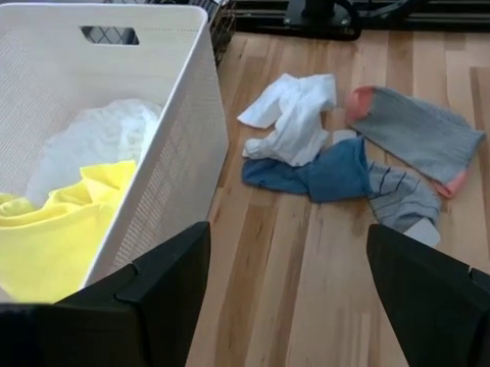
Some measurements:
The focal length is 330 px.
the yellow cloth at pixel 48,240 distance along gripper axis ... 6.6 in
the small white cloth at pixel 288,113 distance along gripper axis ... 15.0 in
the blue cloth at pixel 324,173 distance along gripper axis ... 13.1 in
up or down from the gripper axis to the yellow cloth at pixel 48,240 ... Down
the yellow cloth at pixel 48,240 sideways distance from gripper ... Left: 8.1 in
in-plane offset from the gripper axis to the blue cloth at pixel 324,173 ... Right: 3.0 in / down: 3.3 in
